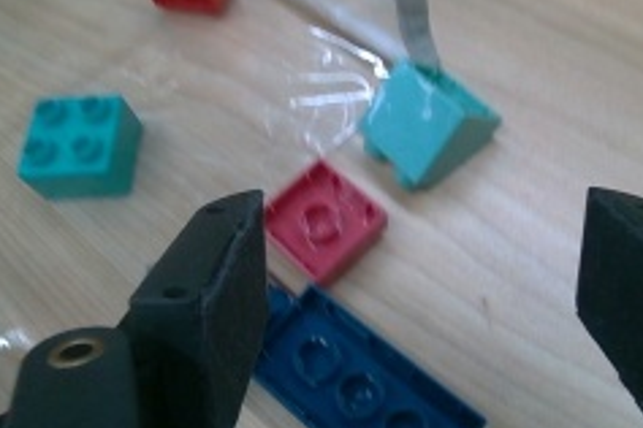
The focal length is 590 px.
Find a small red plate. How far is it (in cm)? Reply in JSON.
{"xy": [326, 220], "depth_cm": 19.2}
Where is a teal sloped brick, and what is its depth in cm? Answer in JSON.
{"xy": [430, 120], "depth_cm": 18.8}
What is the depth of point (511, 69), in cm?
22.7
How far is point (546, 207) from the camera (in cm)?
19.9
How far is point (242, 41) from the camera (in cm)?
24.1
